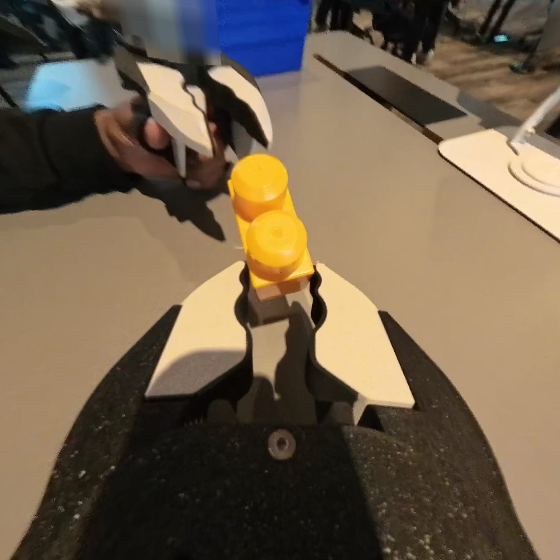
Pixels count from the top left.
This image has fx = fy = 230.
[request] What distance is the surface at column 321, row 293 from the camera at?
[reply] 9.8 centimeters.
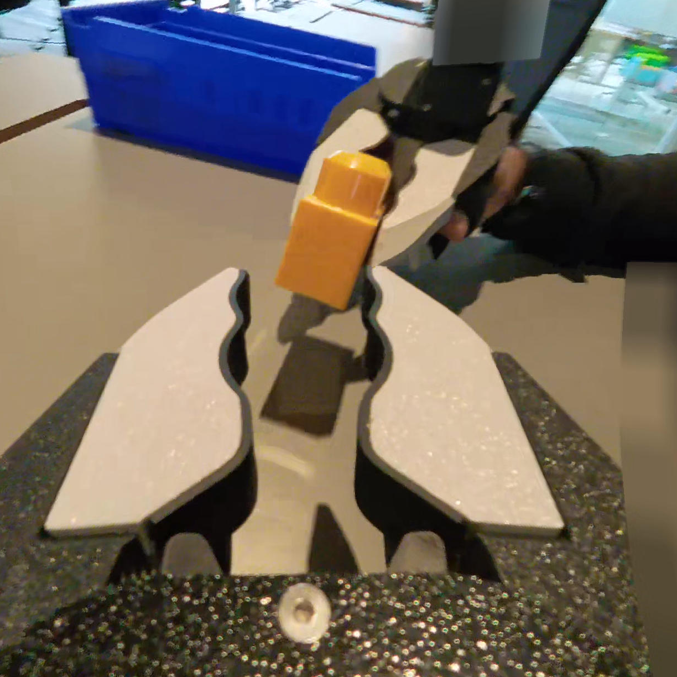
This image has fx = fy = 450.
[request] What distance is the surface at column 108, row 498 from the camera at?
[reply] 6.5 centimeters.
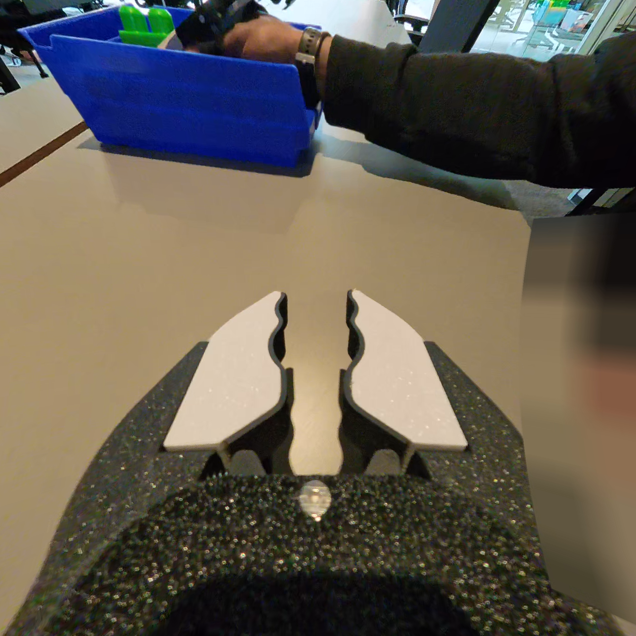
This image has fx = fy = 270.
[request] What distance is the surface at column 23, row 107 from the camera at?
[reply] 39.8 centimeters.
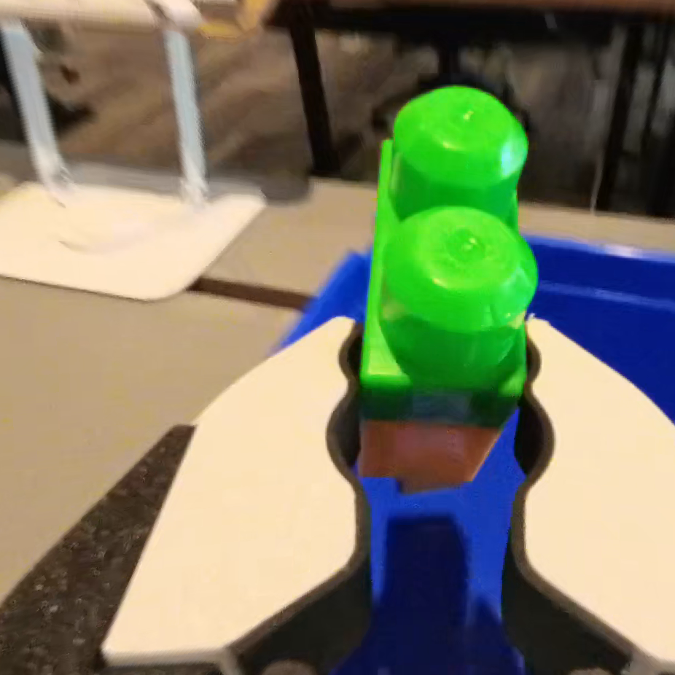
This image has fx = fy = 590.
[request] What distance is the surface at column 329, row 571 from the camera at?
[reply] 7.0 centimeters.
